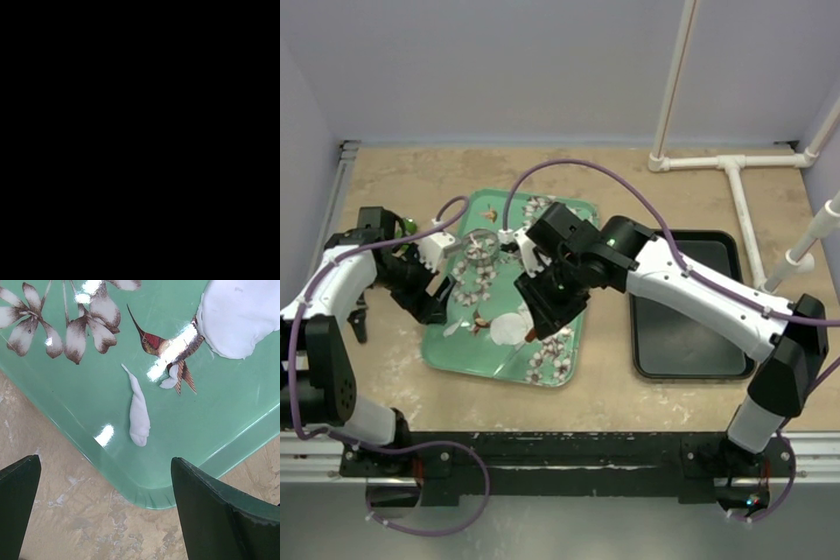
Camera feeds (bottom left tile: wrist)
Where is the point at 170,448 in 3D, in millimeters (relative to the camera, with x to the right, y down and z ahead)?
(26, 25, 221)

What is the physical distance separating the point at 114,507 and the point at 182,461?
122 mm

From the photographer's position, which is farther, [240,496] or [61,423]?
[61,423]

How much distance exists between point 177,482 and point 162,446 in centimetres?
8.1

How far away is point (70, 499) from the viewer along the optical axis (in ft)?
0.708

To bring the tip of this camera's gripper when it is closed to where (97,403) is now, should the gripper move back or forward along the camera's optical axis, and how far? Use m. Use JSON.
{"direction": "forward", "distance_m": 0.042}

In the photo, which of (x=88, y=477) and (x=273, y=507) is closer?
(x=273, y=507)

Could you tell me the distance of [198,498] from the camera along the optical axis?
10.1cm

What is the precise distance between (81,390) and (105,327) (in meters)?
0.047

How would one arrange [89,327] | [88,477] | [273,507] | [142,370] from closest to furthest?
1. [273,507]
2. [89,327]
3. [142,370]
4. [88,477]

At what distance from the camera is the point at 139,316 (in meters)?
0.175

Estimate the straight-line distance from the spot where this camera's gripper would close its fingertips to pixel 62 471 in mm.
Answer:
75

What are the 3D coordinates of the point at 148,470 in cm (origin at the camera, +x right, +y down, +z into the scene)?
(0.7, 4.5, 22.4)

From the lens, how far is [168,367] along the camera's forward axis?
19.4 centimetres

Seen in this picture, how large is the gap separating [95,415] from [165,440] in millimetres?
65

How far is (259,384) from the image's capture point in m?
0.222

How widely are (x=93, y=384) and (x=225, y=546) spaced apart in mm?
138

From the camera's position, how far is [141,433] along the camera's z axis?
0.650 ft

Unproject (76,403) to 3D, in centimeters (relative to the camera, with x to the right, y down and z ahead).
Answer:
(-4.8, -1.2, 18.5)

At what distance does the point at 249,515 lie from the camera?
7.0cm

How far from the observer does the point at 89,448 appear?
0.644 feet

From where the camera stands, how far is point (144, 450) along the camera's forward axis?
0.707 ft

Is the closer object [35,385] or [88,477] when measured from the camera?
[35,385]

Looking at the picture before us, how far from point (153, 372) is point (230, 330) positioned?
0.213ft

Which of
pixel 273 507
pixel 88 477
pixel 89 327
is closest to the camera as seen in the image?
pixel 273 507

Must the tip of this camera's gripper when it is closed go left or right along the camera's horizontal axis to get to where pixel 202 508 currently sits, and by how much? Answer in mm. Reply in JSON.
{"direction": "right", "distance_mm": 45}

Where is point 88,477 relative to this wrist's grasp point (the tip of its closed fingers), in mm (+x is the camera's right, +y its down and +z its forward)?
(-24, 24, 66)
